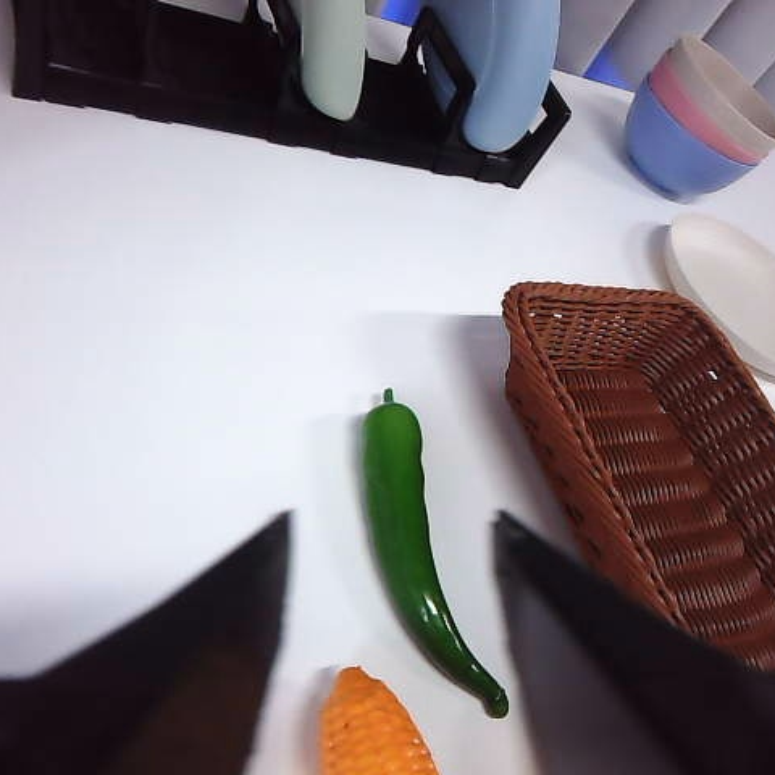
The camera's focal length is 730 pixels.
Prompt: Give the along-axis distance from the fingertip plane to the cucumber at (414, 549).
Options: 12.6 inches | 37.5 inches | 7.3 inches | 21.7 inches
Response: 7.3 inches

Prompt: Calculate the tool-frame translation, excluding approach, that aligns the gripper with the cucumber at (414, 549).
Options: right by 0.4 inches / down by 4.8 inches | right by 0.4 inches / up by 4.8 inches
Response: right by 0.4 inches / down by 4.8 inches

